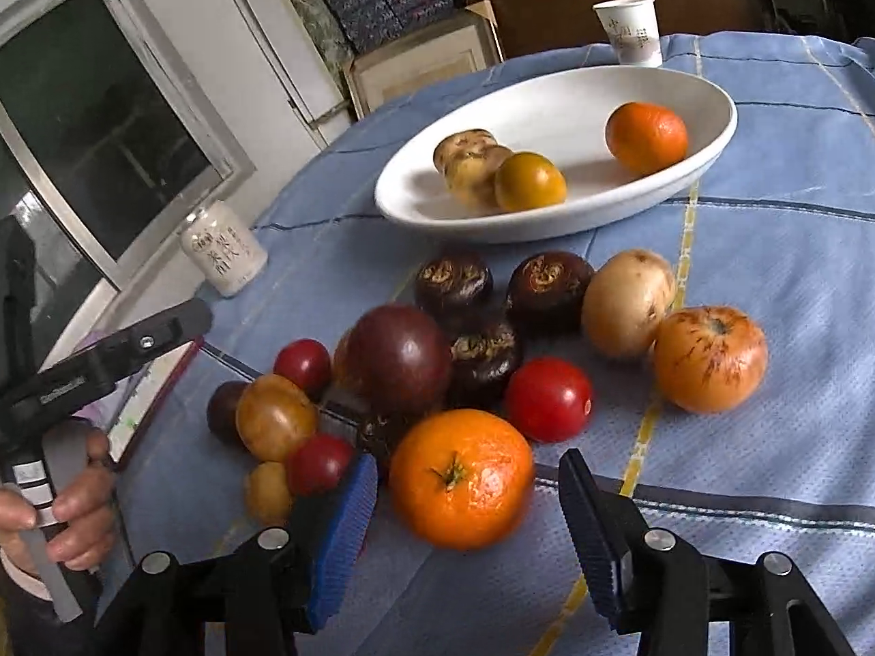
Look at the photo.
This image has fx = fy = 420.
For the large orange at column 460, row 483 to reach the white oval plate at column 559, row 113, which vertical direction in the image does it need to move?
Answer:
Up
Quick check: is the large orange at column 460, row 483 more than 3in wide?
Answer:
No
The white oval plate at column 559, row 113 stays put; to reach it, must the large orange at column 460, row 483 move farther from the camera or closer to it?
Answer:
Farther
